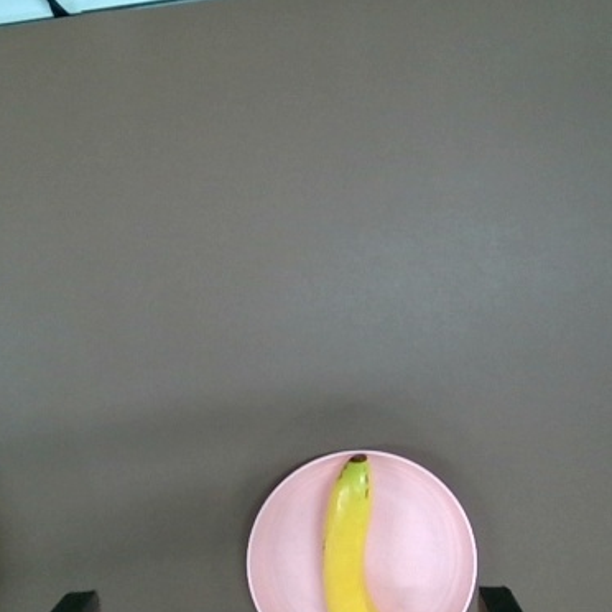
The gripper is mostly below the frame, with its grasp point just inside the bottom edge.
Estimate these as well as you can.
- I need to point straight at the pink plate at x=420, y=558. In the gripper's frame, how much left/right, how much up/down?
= 3.6 inches right and 6.0 inches down.
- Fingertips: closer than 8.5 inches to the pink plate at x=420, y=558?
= No.
